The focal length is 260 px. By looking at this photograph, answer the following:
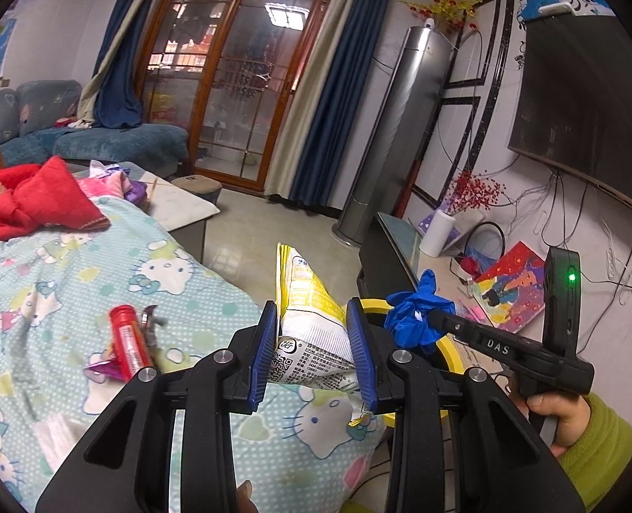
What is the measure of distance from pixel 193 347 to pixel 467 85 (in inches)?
76.66

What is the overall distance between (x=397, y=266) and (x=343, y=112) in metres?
1.393

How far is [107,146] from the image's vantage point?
1.081m

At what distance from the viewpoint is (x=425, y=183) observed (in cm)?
167.7

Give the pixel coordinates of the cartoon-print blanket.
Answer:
(60, 275)

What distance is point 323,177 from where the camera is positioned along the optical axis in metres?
2.024

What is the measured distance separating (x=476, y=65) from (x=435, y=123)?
61.3 cm

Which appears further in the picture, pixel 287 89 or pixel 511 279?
pixel 287 89

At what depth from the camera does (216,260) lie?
1.282m

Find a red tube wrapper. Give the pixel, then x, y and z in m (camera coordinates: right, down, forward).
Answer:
[129, 341], at (-0.162, 0.076, 0.171)

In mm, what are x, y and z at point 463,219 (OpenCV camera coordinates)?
(734, -176, 1113)

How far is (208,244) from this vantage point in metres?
1.373

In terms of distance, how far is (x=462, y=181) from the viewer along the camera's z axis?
0.982m

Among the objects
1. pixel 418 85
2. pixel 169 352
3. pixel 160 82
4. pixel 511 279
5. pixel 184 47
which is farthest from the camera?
pixel 160 82

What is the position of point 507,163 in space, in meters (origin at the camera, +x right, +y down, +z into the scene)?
(0.898, -0.423, 0.888)

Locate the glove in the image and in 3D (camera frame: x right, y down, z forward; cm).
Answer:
(414, 312), at (10.0, 5.7, 24.3)

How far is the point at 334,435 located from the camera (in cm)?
19.5

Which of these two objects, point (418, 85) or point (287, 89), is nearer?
point (418, 85)

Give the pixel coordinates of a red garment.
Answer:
(31, 200)

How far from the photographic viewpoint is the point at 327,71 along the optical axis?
1550 millimetres

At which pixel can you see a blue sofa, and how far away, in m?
(123,142), 1.144 m

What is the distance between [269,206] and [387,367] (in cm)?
212.9
